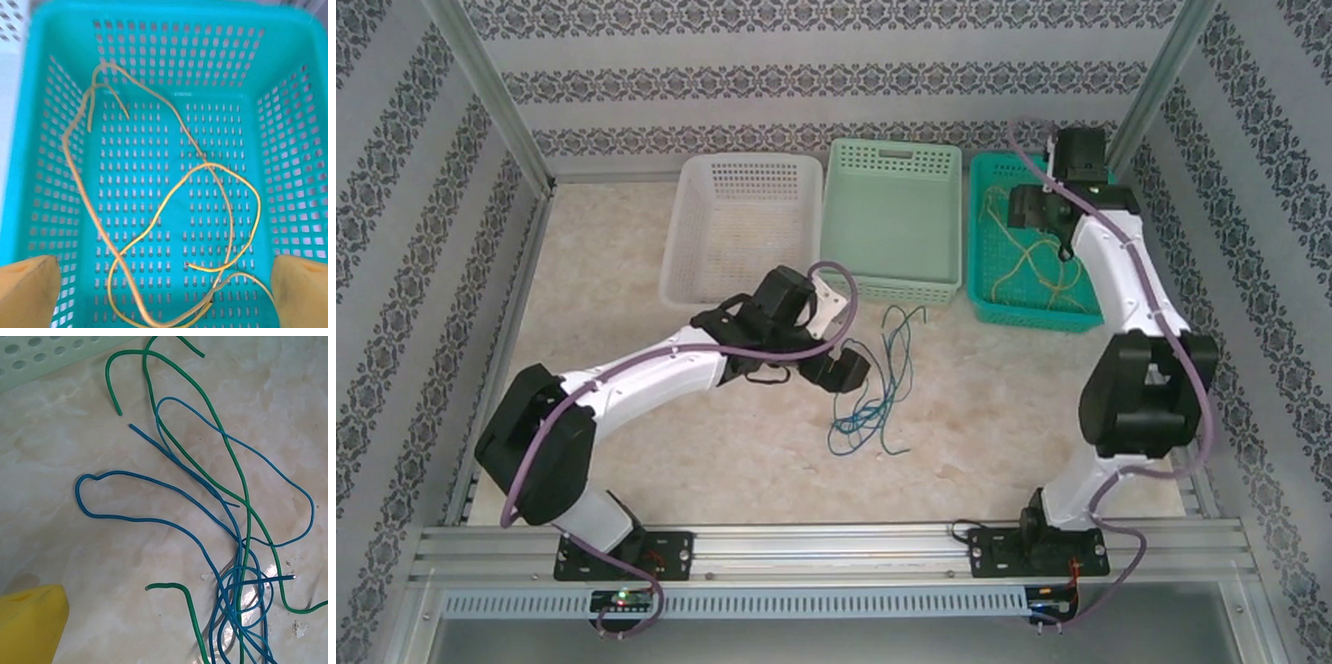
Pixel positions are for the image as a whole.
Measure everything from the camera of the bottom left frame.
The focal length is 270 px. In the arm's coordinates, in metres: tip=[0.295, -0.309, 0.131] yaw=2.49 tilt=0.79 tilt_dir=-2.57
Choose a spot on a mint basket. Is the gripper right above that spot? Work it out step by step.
Mint basket: pixel (26, 357)
Going straight down, the gripper lands at: (148, 588)
Error right in the image: about -0.097 m
Error up in the image: about 0.150 m
Image right, in the arm's axes = (cos(yaw), sin(yaw)) = (cos(2.49), sin(2.49)) = (-0.795, 0.606)
Image up, in the arm's axes = (-sin(yaw), cos(yaw)) = (-0.606, -0.795)
Move = error right * image right + error up * image up = -0.097 * (-0.795, 0.606) + 0.150 * (-0.606, -0.795) = (-0.014, -0.178) m
Goal = tip + move = (0.295, -0.309) + (-0.014, -0.178) = (0.281, -0.487) m
Length of the move = sqrt((-0.014)^2 + (-0.178)^2) = 0.179 m
Lined up (within 0.02 m)? 0.179 >= 0.02, so no
